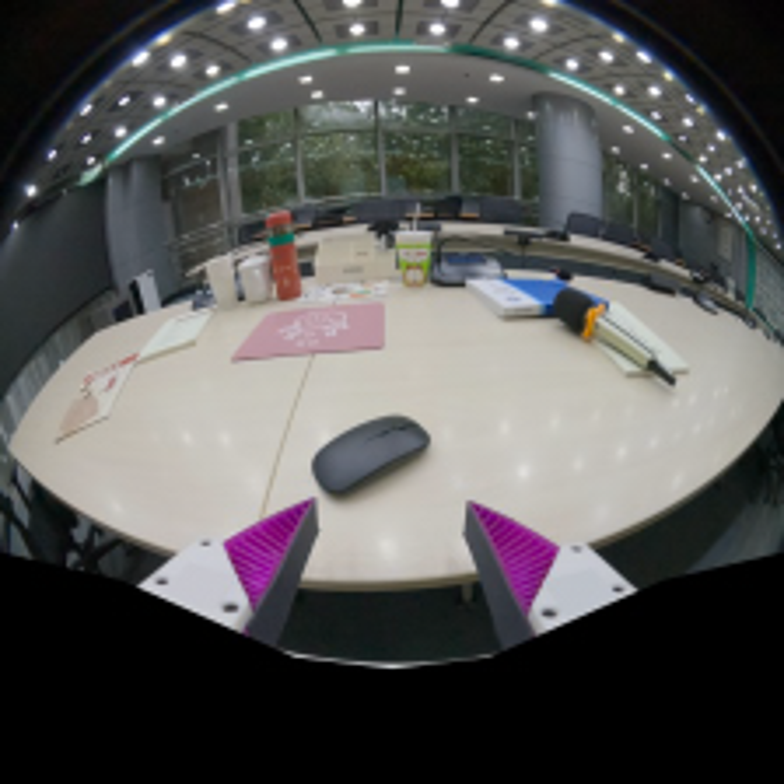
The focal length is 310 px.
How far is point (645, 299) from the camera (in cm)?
73.0
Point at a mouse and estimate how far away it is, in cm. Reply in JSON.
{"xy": [369, 453], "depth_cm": 25.8}
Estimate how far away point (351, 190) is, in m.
4.389
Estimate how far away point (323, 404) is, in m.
0.356
